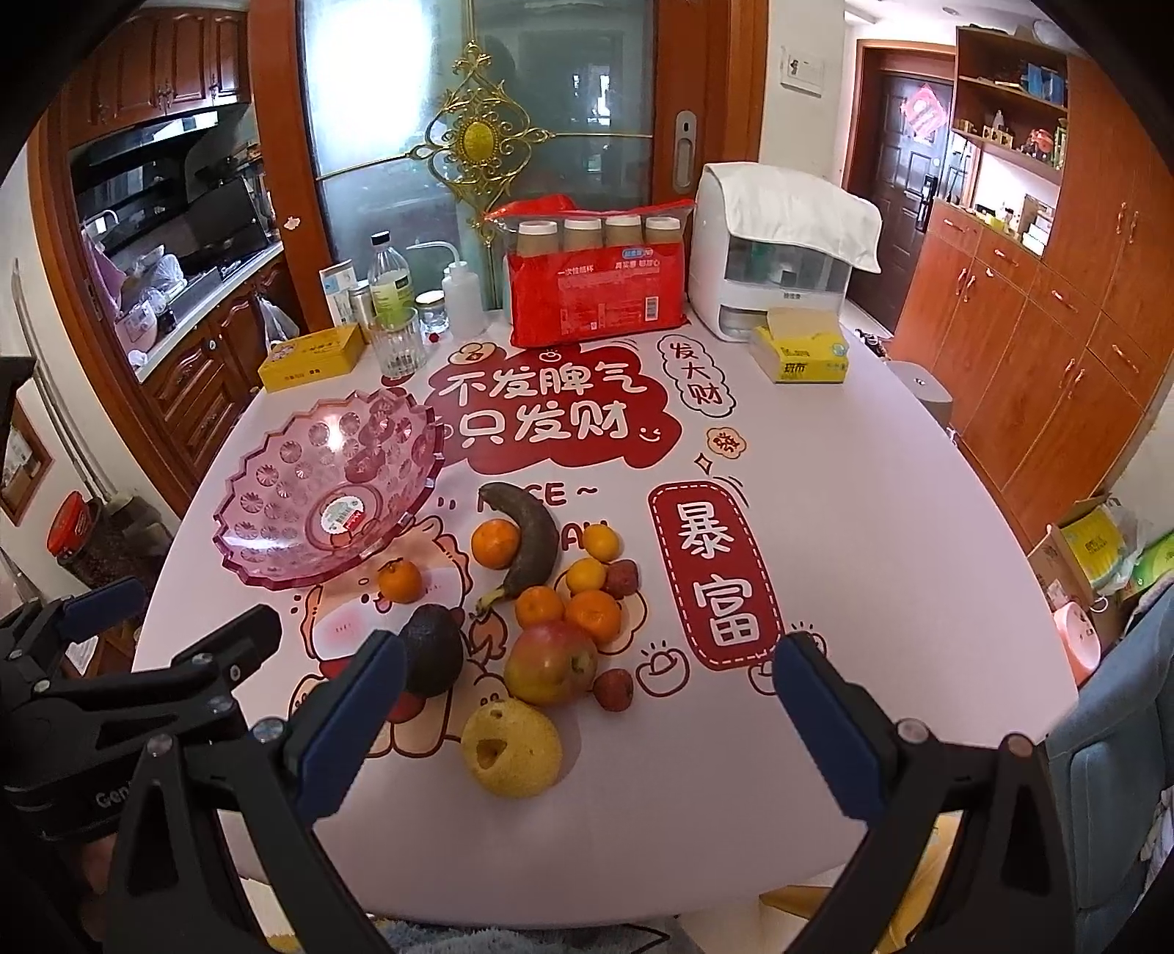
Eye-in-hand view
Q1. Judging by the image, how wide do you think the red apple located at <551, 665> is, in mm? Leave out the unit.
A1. 60

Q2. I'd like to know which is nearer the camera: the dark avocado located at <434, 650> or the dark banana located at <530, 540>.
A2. dark avocado

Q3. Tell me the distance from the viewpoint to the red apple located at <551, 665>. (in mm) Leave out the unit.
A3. 286

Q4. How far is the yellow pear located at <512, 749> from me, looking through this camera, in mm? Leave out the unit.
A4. 250

